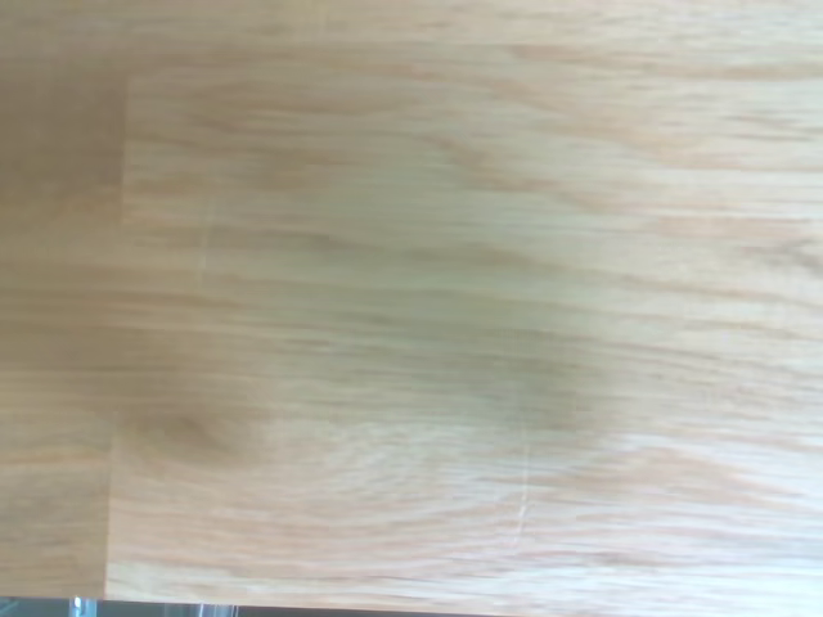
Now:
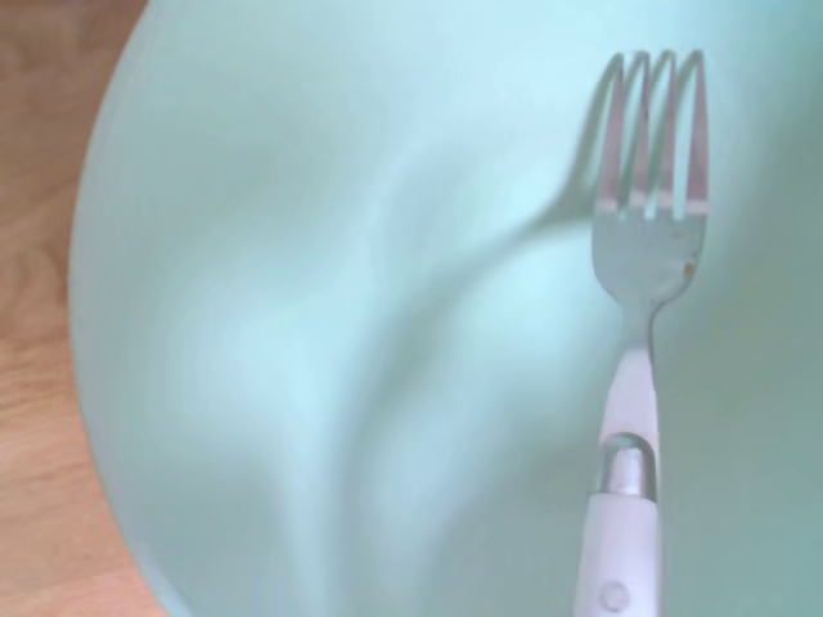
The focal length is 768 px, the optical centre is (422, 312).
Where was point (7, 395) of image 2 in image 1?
out of view
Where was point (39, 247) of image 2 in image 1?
out of view
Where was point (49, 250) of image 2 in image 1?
out of view
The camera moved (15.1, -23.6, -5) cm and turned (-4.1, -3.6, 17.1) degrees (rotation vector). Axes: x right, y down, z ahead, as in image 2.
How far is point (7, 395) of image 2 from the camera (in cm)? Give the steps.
In image 1: out of view, so can't triangulate
Estimated depth: about 22.9 cm
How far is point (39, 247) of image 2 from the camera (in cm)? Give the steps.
In image 1: out of view, so can't triangulate
Estimated depth: about 22.4 cm
